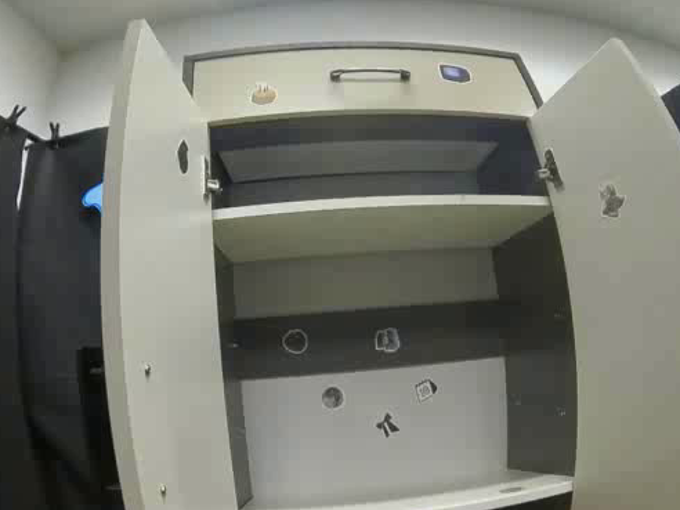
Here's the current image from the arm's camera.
The image puts the handle at (x=368, y=78) at a depth of 608 mm.
Measured from the camera, the grey shoe cabinet at (x=382, y=297) is 714 mm away.
Taking depth into account, the handle at (x=368, y=78) and point (x=234, y=120) are 206 mm apart.
The scene depth at point (x=78, y=159) is 1056 mm.
